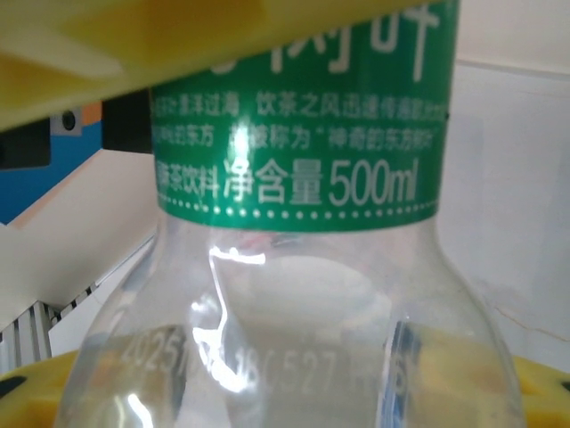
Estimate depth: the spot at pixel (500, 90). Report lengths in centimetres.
Looks like 43.9 centimetres.
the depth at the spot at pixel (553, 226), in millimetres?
316 millimetres from the camera.
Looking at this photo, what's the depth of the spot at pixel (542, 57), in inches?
Around 17.1 inches.
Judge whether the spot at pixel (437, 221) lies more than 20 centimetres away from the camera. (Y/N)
Y.
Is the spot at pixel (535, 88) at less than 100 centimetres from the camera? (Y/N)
Y.
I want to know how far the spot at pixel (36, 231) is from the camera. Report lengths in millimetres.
Around 521 millimetres.
